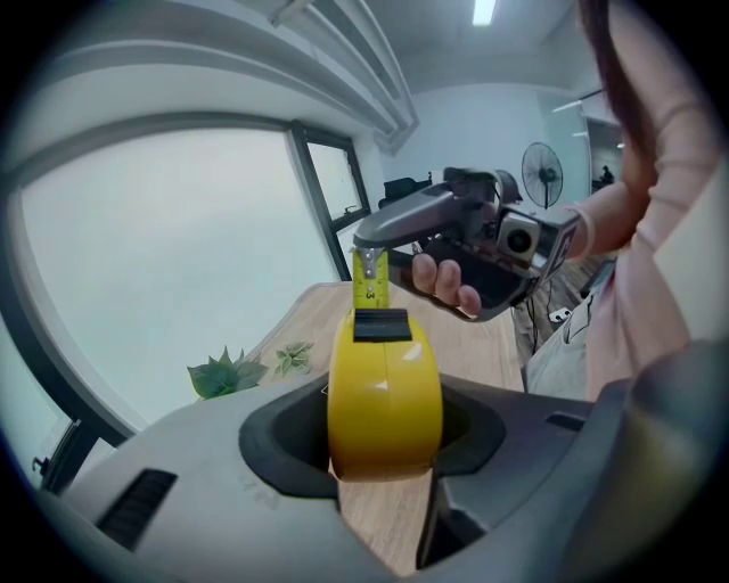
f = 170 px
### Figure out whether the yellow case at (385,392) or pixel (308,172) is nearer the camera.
The yellow case at (385,392).

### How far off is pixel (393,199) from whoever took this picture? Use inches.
56.3 inches.

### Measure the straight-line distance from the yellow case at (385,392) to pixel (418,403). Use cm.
1.5 centimetres.

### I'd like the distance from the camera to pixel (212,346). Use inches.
24.2 inches.

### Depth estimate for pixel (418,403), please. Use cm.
6.1 centimetres.

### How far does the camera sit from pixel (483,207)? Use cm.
12.3 centimetres.

